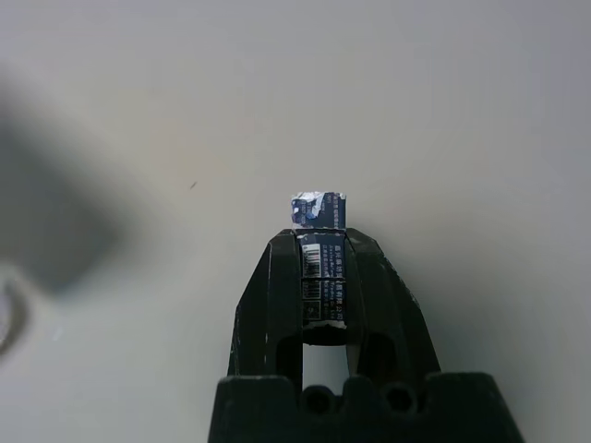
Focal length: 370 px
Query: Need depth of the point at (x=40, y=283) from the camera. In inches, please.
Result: 6.3 in
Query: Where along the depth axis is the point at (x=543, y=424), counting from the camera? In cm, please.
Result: 14.0 cm
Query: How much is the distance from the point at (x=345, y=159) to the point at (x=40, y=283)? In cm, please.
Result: 15.0 cm
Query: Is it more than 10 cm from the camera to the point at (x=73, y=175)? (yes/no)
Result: yes
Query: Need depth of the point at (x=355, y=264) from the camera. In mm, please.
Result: 98 mm
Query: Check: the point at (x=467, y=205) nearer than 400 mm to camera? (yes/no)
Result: yes
